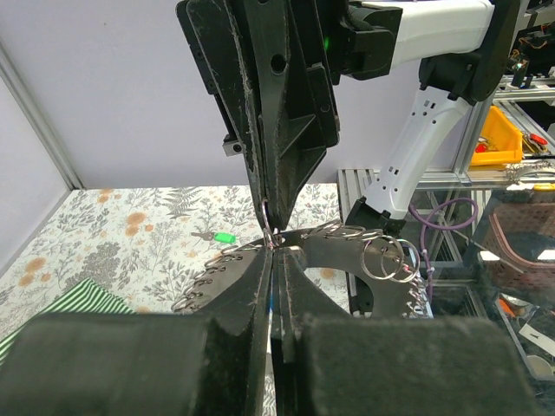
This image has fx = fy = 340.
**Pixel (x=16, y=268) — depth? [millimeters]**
705

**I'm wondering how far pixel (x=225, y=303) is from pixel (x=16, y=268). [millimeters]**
833

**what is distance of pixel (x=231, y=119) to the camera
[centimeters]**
16.9

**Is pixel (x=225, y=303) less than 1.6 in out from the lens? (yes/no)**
No.

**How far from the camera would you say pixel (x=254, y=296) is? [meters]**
0.088

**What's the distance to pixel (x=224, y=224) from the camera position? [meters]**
0.758

